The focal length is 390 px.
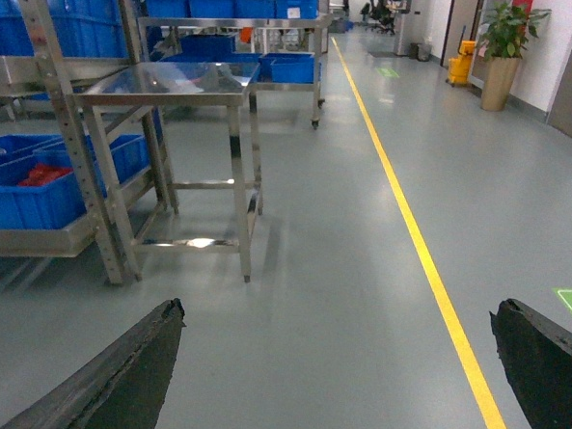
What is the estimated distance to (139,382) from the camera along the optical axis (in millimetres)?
79

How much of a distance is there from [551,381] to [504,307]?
0.021 m

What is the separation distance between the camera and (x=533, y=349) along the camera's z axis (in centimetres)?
8.2

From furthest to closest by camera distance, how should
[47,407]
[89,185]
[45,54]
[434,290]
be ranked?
[434,290], [89,185], [45,54], [47,407]

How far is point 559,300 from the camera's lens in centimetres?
151.8

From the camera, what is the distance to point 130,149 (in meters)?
1.960

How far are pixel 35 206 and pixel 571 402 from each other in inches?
59.48

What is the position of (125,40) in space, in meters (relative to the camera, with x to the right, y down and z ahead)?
(-0.697, -0.758, 1.728)

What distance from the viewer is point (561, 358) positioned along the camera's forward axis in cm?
7.5

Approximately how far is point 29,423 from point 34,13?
1.363 meters

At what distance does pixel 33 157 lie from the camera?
170.3cm

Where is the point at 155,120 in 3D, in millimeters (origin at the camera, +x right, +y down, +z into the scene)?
(-626, -450, 1898)

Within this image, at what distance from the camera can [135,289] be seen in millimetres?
1610

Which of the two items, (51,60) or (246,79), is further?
(246,79)

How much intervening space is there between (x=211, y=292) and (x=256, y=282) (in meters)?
0.186

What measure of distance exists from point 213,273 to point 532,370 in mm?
1673

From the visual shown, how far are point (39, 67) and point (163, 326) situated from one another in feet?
4.492

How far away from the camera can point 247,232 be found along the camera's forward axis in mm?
1516

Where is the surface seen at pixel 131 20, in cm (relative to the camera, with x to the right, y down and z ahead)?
(-65.5, -82.5, 168.5)

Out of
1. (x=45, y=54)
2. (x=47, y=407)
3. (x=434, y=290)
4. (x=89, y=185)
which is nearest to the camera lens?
(x=47, y=407)

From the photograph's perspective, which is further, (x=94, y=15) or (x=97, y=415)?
(x=94, y=15)

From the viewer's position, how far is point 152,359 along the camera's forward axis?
0.084m
